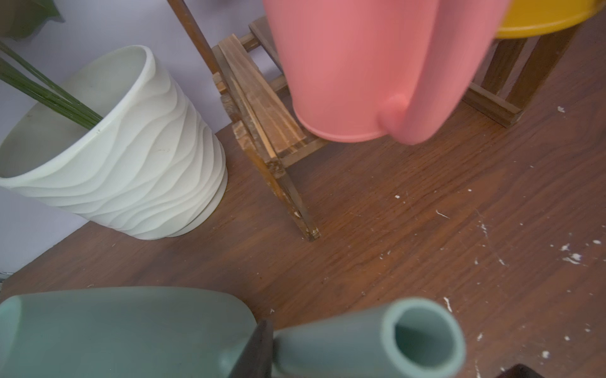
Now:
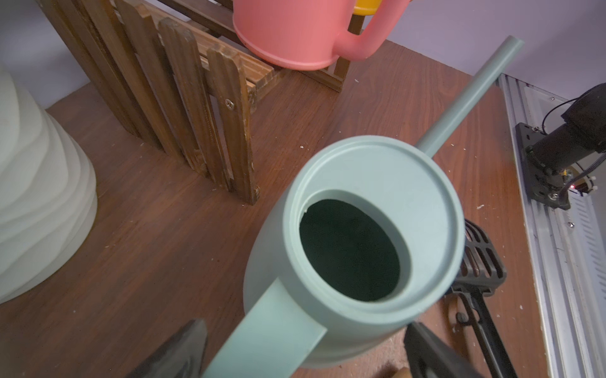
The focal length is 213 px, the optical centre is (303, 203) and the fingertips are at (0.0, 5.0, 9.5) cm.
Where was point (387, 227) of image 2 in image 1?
out of view
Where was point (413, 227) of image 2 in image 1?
out of view
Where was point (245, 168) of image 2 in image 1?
[292, 215]
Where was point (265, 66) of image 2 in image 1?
[299, 134]
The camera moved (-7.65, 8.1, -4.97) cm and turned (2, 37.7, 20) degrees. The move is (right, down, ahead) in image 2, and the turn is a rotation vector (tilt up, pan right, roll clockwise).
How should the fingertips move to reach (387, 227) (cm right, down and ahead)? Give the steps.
Same point in image 1: out of view, so can't triangulate
Estimated depth ≈ 10.7 cm
Right of the camera = (x - centre x) * depth / focal length = (387 - 303) * 10.7 / 213 = 4.2 cm
Down from the camera = (y - centre y) * depth / focal length = (227 - 203) * 10.7 / 213 = 1.2 cm
From the fingertips = (right, down, depth) - fingertips = (4.2, 1.2, 10.7) - (0.0, 5.0, 9.5) = (4.2, -3.8, 1.2) cm
Between the fingers? no
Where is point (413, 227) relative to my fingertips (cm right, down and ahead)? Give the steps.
Same point in image 1: out of view, so can't triangulate
Estimated depth ≈ 10.2 cm
Right of the camera = (x - centre x) * depth / focal length = (413 - 303) * 10.2 / 213 = 5.3 cm
Down from the camera = (y - centre y) * depth / focal length = (227 - 203) * 10.2 / 213 = 1.1 cm
From the fingertips = (right, down, depth) - fingertips = (5.3, 1.1, 10.2) - (0.0, 5.0, 9.5) = (5.3, -3.9, 0.7) cm
Between the fingers? no
